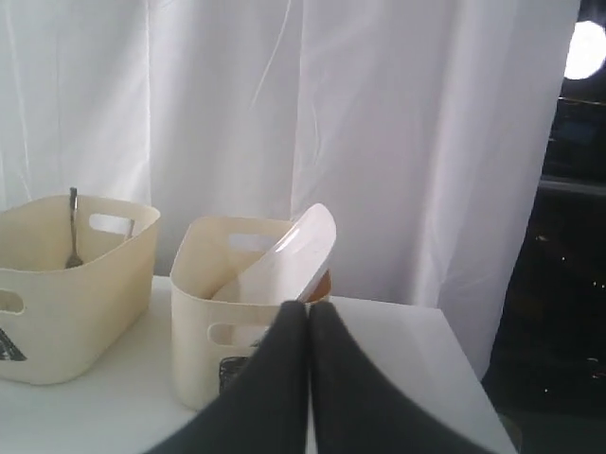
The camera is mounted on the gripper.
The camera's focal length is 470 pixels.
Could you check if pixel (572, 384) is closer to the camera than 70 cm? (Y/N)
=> N
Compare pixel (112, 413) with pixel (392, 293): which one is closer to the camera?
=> pixel (112, 413)
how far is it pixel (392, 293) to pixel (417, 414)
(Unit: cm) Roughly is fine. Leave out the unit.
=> 86
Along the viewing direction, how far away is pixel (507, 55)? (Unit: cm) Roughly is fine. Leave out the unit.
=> 72
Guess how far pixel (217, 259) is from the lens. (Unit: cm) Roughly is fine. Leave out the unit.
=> 69
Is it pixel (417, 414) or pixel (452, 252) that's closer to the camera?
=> pixel (417, 414)
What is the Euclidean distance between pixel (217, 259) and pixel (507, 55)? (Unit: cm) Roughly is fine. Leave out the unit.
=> 54
